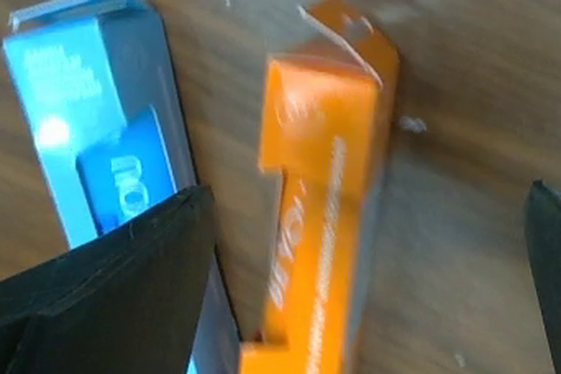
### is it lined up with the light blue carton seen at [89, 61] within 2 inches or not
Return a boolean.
false

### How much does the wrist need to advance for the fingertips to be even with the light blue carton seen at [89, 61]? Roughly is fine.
2 inches

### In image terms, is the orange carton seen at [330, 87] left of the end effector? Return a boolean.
true

